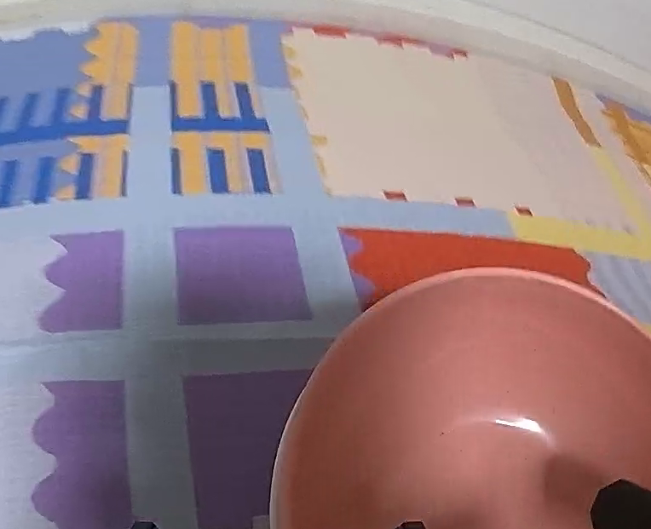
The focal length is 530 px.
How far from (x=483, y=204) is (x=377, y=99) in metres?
0.112

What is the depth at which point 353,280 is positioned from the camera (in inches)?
10.37

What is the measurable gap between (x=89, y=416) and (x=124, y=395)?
1.7cm

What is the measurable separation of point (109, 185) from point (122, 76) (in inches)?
4.56

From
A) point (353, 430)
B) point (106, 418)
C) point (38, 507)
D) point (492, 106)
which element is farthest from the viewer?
point (492, 106)

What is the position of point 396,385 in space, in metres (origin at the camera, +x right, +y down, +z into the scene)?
(0.020, 0.033, 0.143)

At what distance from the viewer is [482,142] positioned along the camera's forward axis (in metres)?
0.381

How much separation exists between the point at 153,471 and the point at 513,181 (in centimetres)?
30.4

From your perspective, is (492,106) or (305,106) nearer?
(305,106)

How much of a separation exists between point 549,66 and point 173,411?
495 millimetres

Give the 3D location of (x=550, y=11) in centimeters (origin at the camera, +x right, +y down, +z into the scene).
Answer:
(22.5, -26.8, 45.3)

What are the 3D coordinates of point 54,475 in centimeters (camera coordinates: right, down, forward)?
(-10.4, 7.7, 17.0)

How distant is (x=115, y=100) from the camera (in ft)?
1.039

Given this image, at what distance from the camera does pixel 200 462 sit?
188mm

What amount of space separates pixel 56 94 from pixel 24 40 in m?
0.081

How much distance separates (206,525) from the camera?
0.174 metres

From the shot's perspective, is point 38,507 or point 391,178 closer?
point 38,507

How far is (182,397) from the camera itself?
204mm

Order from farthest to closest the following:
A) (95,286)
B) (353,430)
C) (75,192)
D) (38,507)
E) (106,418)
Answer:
(75,192) → (95,286) → (106,418) → (38,507) → (353,430)

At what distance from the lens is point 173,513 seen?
0.173 meters

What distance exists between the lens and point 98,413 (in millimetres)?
190

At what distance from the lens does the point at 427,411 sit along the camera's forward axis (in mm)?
149

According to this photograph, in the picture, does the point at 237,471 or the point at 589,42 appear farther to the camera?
the point at 589,42
